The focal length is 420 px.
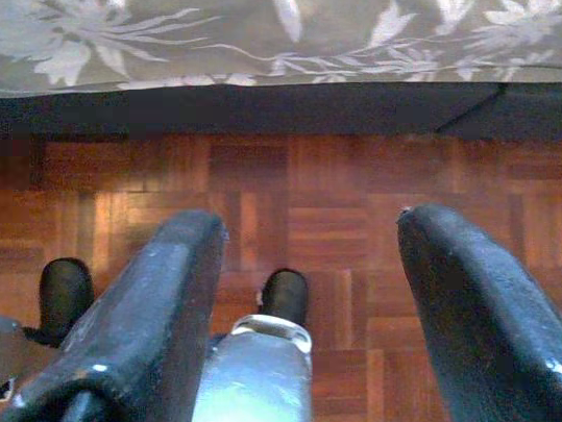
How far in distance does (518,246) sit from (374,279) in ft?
0.891

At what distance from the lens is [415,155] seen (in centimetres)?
72.2

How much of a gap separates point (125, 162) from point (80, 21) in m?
0.392

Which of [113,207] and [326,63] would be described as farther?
[113,207]

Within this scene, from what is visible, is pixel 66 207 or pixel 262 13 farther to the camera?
pixel 66 207

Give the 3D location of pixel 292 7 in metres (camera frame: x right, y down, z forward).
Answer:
(0.009, -0.162, 0.328)

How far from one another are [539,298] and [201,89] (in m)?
0.435

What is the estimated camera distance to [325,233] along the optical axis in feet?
2.346

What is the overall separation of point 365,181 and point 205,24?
0.446 m

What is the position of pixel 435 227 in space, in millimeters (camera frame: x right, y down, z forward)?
(32, 3, 85)

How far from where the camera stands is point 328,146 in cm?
72.1

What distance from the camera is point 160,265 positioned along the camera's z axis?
6.9 centimetres

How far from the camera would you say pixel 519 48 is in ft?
1.280

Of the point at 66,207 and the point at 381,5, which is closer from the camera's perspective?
the point at 381,5

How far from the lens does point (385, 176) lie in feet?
2.358

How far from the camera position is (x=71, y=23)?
0.335m

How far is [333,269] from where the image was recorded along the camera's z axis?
71.4 centimetres

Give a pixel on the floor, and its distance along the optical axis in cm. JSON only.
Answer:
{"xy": [327, 185], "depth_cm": 71.4}
